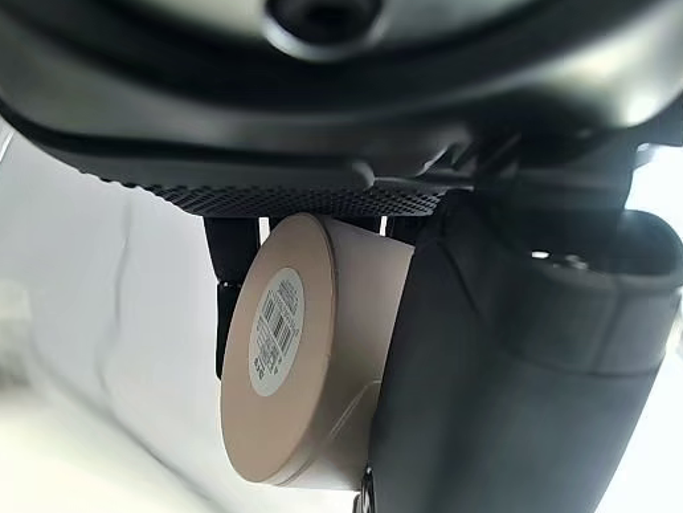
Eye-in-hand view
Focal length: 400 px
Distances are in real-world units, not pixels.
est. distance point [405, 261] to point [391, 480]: 5 centimetres
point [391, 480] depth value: 8 centimetres
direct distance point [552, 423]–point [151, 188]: 8 centimetres
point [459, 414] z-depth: 7 centimetres
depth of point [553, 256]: 6 centimetres
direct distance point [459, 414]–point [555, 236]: 3 centimetres
